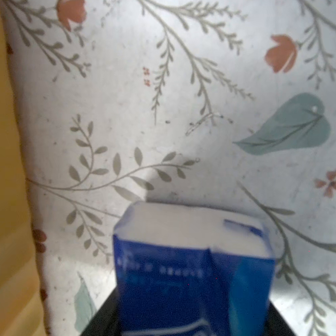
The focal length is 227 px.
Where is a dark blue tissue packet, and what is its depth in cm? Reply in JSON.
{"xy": [191, 271], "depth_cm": 6.7}
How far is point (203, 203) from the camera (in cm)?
9.5
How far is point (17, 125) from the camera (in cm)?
9.4
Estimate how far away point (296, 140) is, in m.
0.087
